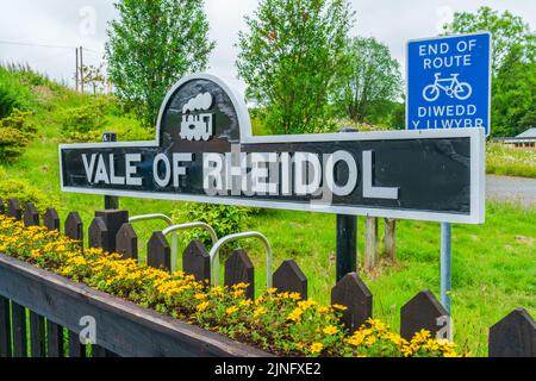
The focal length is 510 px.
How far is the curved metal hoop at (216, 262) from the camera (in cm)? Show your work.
Edge pixels: (209, 258), (272, 258)
True span ≈ 28.0 cm
Span in the image = 272 − 209 = 63 px
Depth = focal length × true span ÷ span in the image = 510 × 28.0 ÷ 63 = 226.7 cm
